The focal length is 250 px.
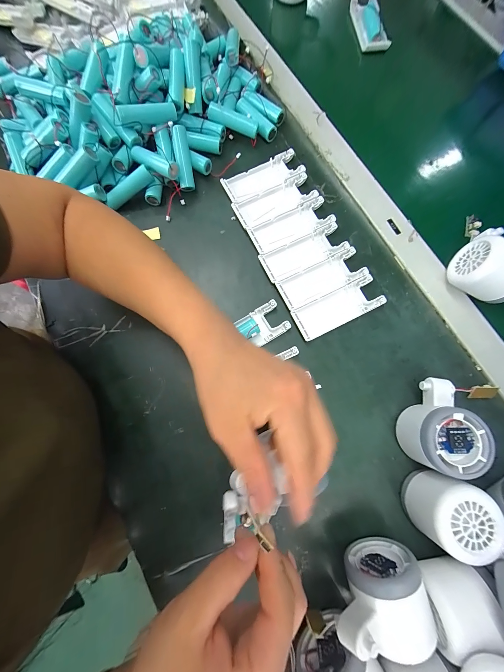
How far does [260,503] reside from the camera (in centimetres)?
13.8

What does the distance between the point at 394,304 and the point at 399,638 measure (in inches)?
11.38

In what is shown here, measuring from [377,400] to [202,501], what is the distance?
209mm

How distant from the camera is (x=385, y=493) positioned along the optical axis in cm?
25.2

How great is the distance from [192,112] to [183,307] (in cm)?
30.0

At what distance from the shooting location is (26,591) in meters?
0.15

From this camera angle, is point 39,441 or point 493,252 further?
point 493,252

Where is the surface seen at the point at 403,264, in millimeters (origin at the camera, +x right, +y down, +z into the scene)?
(185, -87, 302)

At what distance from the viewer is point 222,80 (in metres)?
0.34

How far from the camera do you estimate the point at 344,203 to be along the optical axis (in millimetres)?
320

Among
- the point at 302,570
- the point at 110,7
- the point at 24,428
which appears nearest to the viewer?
the point at 24,428

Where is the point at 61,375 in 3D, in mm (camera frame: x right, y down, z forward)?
(-158, 32, 205)

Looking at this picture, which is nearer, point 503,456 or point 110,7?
point 503,456

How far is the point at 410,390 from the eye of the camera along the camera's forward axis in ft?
0.89

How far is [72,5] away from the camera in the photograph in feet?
1.26

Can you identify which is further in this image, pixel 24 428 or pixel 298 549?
pixel 298 549

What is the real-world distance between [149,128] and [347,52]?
14.98 inches

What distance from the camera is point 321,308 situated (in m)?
0.29

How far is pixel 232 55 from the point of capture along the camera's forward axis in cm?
33.0

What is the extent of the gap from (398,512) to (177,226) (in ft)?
1.33

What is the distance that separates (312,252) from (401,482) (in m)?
0.27

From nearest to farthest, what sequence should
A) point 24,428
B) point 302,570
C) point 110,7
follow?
1. point 24,428
2. point 302,570
3. point 110,7

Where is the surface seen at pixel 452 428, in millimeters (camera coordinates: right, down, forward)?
(178, 82, 220)
